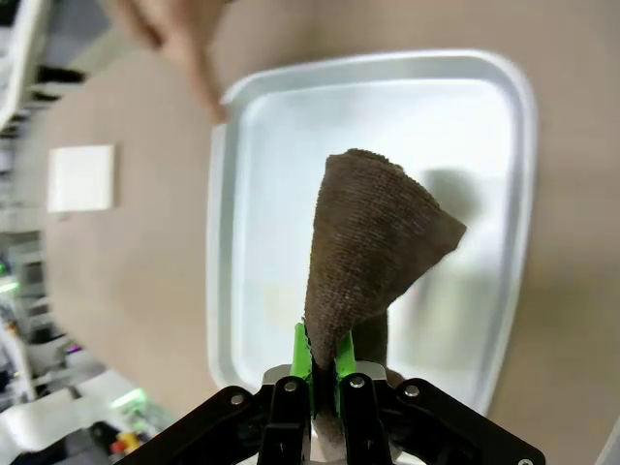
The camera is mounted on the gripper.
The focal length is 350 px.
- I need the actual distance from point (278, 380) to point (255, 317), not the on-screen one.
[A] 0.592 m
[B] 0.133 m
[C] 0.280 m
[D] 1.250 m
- C
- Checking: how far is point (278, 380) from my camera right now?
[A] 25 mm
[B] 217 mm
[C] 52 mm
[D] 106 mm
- D
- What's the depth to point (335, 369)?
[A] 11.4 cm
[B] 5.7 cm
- A
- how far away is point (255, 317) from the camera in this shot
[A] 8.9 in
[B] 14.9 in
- B
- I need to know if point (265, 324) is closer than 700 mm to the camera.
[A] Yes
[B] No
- A
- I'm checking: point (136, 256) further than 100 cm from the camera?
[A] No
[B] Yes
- A
